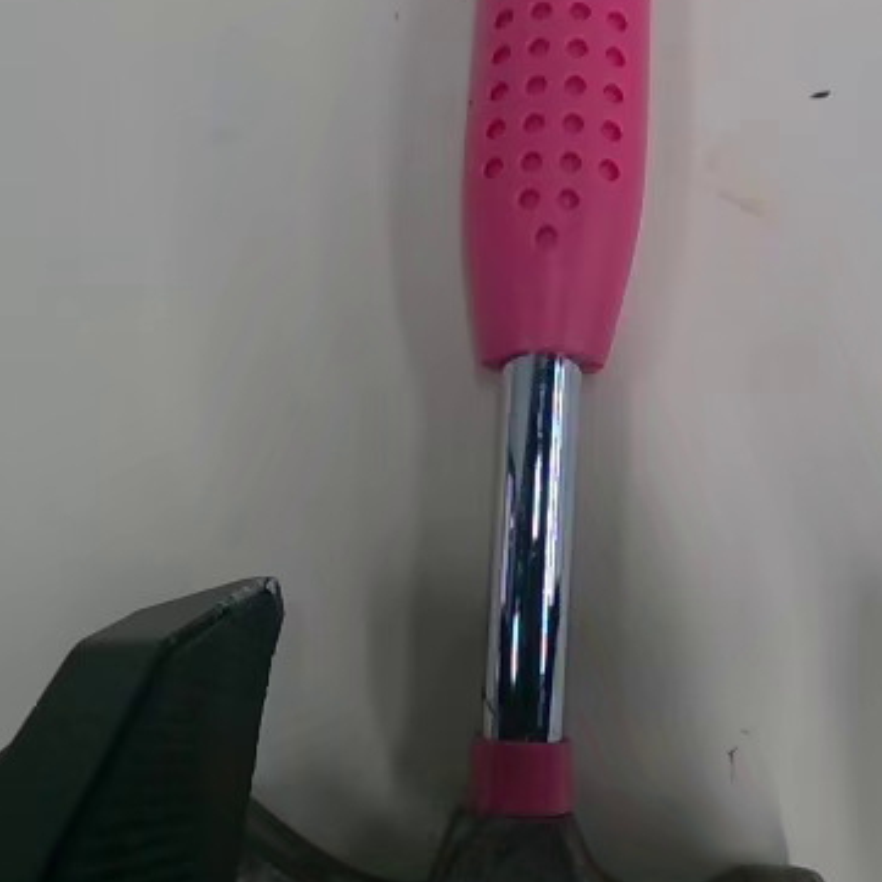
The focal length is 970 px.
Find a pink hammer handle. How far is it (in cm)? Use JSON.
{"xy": [558, 108], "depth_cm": 12.0}
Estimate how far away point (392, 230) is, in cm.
13.6
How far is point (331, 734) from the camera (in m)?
0.12
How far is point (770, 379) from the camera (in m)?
0.13
